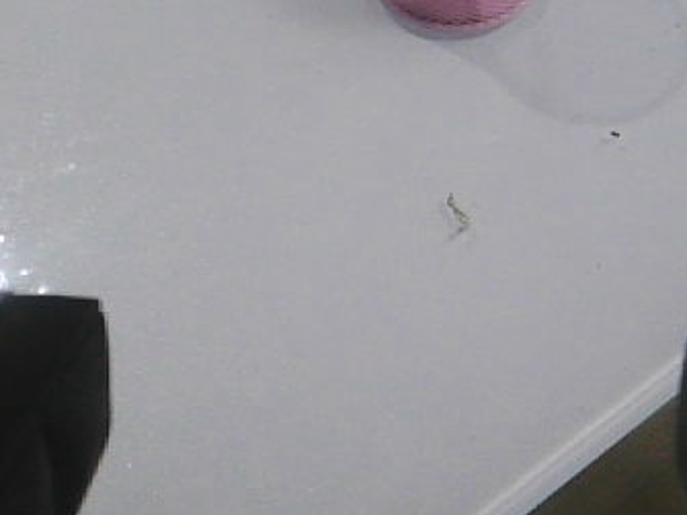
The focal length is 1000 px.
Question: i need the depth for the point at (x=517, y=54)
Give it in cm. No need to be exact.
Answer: The point at (x=517, y=54) sits about 42 cm away.

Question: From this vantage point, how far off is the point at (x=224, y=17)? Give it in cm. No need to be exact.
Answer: About 44 cm.

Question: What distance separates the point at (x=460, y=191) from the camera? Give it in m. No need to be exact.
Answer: Maybe 0.40 m.

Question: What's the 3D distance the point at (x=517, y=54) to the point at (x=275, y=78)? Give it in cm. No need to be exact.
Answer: The distance is about 10 cm.

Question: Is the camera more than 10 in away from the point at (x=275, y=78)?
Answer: Yes.

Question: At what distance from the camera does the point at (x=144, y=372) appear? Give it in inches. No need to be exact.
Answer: 15 in or so.

